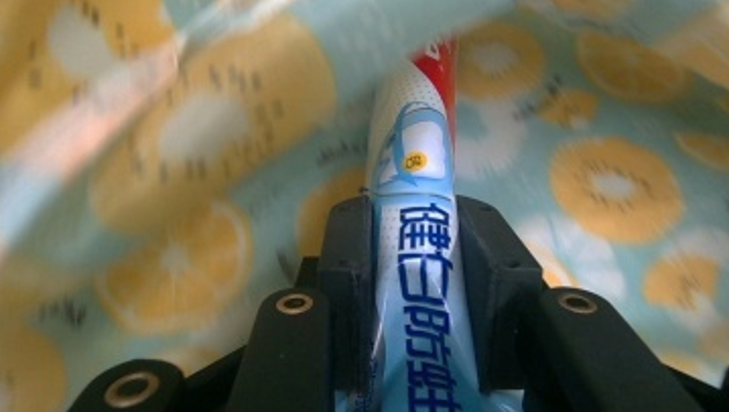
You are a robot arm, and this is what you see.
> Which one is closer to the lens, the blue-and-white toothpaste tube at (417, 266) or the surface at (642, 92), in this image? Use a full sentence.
Depth-wise, of the blue-and-white toothpaste tube at (417, 266) and the surface at (642, 92), the nearer is the blue-and-white toothpaste tube at (417, 266).
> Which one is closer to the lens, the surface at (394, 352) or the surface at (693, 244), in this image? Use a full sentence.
Depth-wise, of the surface at (394, 352) and the surface at (693, 244), the nearer is the surface at (394, 352).
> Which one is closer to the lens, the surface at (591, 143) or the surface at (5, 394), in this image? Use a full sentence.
Depth-wise, of the surface at (591, 143) and the surface at (5, 394), the nearer is the surface at (5, 394).
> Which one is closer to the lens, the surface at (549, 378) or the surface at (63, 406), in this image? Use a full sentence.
Depth-wise, of the surface at (549, 378) and the surface at (63, 406), the nearer is the surface at (549, 378).
